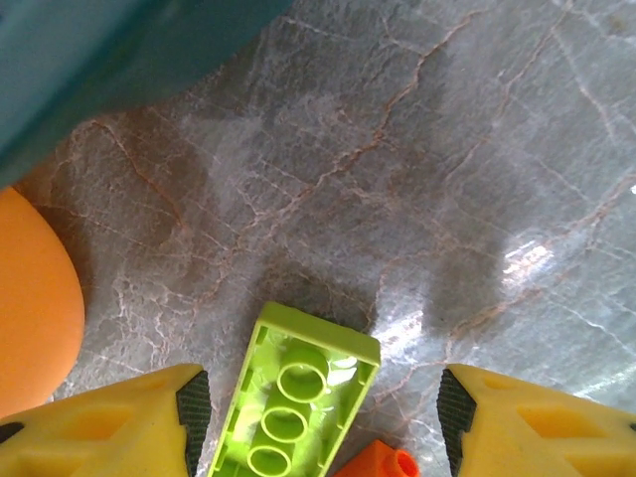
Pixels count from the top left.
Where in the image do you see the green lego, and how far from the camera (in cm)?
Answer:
(299, 398), 10.1cm
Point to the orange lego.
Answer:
(378, 462)
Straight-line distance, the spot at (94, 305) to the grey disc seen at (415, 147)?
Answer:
Not in the image
